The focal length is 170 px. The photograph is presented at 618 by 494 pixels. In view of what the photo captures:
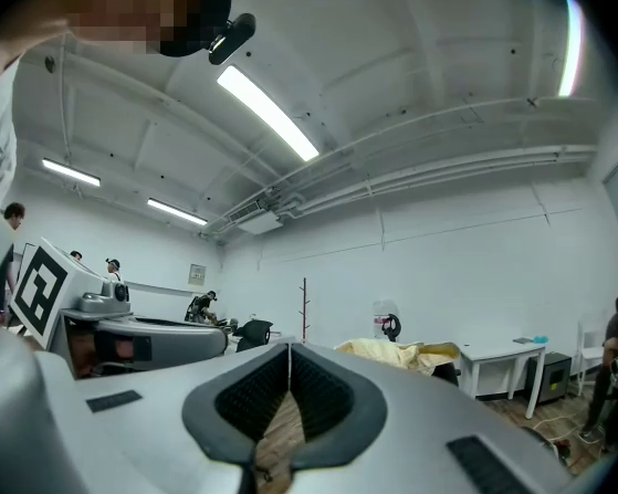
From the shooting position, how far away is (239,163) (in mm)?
2389

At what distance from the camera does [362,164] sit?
2.632 meters

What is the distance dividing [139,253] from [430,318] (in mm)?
5563

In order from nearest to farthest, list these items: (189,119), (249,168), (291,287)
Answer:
(189,119) → (249,168) → (291,287)

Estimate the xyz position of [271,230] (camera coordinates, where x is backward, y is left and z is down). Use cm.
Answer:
(-380.2, 87.3, -39.3)

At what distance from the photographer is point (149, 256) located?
9.711 feet

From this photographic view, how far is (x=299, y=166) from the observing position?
2730mm

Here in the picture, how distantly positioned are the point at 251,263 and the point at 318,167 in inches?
102.92

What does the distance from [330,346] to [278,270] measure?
1.744 metres

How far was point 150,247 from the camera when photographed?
3.009 meters

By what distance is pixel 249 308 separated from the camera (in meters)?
3.385

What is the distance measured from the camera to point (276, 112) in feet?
4.107

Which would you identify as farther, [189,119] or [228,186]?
[228,186]

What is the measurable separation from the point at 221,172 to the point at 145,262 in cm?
282.5

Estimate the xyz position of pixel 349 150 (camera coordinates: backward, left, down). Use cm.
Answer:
(-246.9, -66.7, -153.6)

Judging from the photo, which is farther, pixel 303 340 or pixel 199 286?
pixel 199 286

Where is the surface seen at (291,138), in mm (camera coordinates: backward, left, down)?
(-1521, 160, -1094)

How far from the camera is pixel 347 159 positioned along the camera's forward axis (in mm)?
2414

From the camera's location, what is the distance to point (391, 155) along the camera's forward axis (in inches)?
94.48

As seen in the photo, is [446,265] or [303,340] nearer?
[446,265]

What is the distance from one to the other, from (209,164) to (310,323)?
3224 mm

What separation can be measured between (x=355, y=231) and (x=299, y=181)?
51.06 inches

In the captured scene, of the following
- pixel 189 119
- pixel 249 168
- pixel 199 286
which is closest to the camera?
pixel 189 119
